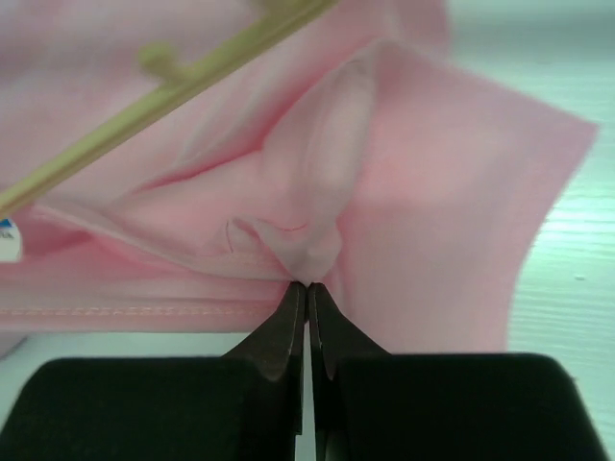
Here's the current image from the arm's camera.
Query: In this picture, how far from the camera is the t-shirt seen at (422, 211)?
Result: From the viewpoint of this photo, the t-shirt seen at (422, 211) is 19.6 cm away.
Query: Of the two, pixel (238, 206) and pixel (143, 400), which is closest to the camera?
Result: Depth-wise, of pixel (238, 206) and pixel (143, 400), the nearer is pixel (143, 400).
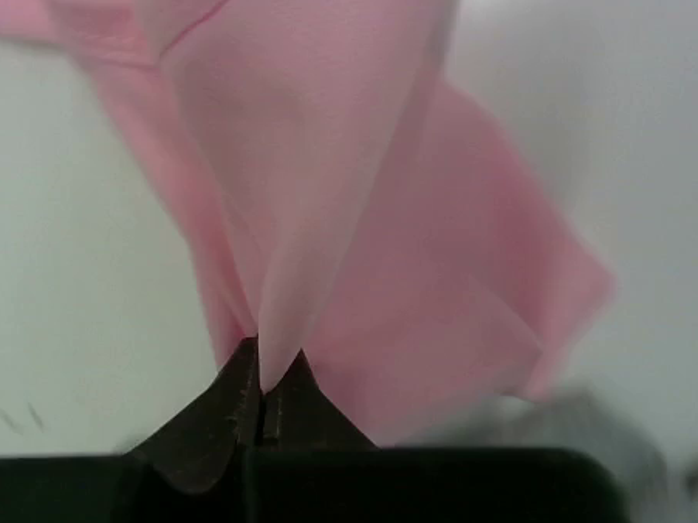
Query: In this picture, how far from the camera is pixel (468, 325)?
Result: From the viewpoint of this photo, pixel (468, 325) is 21.5 cm away.
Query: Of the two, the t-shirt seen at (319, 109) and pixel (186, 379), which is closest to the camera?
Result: Depth-wise, of the t-shirt seen at (319, 109) and pixel (186, 379), the nearer is the t-shirt seen at (319, 109).
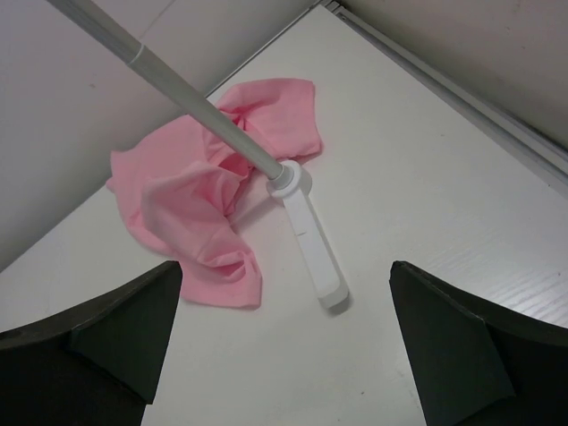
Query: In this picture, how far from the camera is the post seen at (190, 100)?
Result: From the viewpoint of this photo, the post seen at (190, 100) is 33.5 cm away.
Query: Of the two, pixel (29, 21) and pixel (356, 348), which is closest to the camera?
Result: Depth-wise, of pixel (29, 21) and pixel (356, 348), the nearer is pixel (356, 348).
